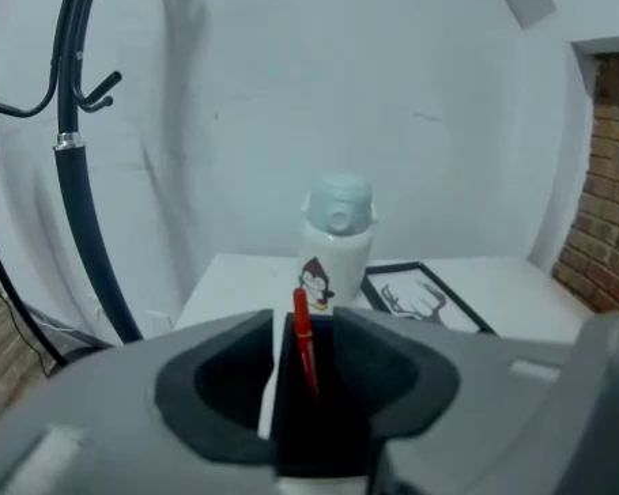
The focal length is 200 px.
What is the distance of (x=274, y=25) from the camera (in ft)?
0.839

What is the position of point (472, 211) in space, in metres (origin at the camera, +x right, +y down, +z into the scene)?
(0.485, -0.086, 0.518)

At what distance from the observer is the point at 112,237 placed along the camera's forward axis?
44.3cm

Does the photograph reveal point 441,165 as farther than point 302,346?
Yes

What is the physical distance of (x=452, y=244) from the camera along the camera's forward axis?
56.1 cm

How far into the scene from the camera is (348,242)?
0.658 feet

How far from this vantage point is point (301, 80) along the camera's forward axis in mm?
323

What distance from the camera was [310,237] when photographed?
209mm

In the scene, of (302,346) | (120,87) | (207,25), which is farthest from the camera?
(120,87)

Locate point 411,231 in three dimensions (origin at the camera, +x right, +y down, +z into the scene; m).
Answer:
(0.272, -0.035, 0.522)

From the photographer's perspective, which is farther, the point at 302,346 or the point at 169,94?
the point at 169,94

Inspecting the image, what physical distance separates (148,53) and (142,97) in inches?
4.05

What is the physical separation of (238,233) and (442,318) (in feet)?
1.417

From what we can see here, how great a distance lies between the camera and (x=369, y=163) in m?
0.423

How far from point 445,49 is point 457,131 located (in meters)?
0.207

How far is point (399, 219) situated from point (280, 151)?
335 millimetres

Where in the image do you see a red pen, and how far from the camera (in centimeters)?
[302,321], 12.6 centimeters

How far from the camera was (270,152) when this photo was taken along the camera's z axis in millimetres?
390
